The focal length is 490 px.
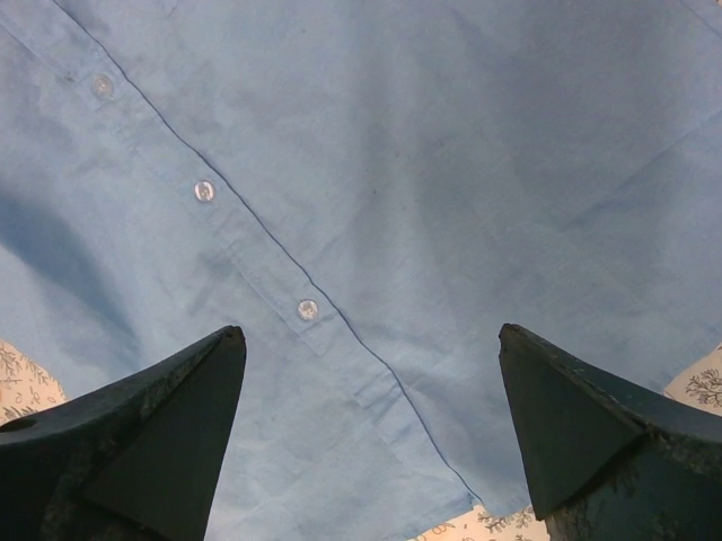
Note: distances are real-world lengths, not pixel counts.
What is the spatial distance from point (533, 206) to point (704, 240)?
7.2cm

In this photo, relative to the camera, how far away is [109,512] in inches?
2.97

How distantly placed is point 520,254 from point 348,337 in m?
0.103

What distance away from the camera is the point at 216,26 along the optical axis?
25.9cm

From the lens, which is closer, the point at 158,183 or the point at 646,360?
the point at 646,360

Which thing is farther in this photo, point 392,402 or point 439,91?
point 392,402

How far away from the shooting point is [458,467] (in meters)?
0.256

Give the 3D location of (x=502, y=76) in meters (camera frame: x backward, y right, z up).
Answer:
(-0.217, 0.063, 0.087)

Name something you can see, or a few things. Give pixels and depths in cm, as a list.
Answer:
- button placket (309, 310): 27.6 cm

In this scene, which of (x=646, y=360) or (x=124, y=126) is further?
(x=124, y=126)

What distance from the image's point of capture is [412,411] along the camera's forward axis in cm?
26.2

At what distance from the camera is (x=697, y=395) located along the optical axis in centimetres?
22.0

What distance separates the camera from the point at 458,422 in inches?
9.93

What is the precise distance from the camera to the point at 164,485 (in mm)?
94

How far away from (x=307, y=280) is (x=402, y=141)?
0.092 m

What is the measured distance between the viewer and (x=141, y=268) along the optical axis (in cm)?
31.5

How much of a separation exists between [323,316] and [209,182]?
0.101 metres

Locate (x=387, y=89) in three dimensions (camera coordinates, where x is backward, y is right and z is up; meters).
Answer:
(-0.236, 0.013, 0.087)
